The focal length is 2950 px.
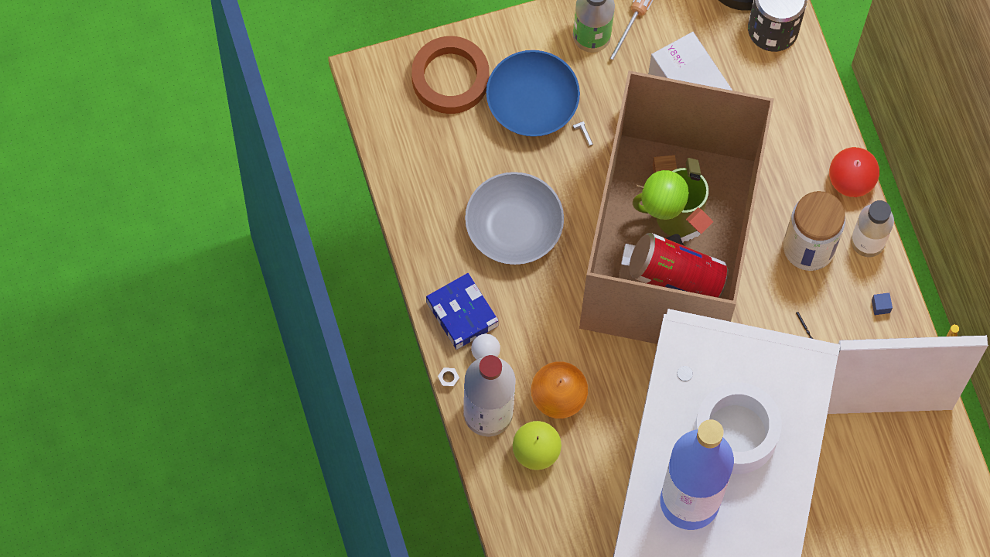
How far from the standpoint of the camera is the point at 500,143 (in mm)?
4189

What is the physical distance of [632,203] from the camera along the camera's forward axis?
13.645 feet

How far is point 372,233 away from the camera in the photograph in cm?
481.5

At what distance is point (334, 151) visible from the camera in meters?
4.863

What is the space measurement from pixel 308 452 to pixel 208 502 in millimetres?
176

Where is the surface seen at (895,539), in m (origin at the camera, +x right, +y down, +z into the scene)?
(0.543, 0.354, 4.004)

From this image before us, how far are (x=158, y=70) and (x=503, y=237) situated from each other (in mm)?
1000

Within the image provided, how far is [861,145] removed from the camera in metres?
4.198

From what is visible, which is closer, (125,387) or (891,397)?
(891,397)

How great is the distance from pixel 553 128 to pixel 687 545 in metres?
0.741

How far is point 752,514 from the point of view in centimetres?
372.0

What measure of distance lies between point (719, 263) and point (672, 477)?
20.35 inches

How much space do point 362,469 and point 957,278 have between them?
1427mm

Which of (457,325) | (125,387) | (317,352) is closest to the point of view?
(317,352)

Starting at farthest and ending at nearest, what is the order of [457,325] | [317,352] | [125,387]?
1. [125,387]
2. [457,325]
3. [317,352]

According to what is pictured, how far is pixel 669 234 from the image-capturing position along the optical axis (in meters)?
4.142

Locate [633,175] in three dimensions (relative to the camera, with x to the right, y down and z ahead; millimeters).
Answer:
(196, -146, 4173)

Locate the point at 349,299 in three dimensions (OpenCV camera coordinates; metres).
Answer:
(-0.235, 0.034, 4.776)

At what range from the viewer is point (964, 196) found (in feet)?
14.732

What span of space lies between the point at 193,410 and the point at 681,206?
106.3 centimetres

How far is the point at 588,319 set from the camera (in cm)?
405.2

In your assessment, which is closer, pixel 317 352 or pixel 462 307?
pixel 317 352
